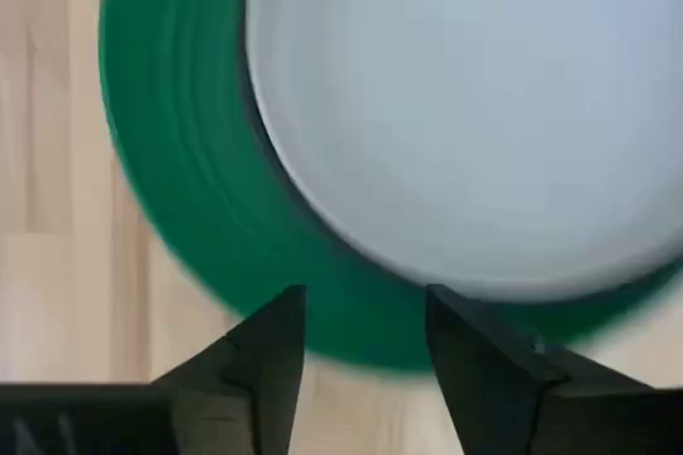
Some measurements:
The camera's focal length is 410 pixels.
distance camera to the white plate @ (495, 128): 16.0 cm
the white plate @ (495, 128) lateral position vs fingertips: 5.6 cm to the right
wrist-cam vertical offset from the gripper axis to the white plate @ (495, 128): 3.7 cm up
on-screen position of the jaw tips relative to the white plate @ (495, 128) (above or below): below
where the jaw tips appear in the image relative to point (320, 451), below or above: above
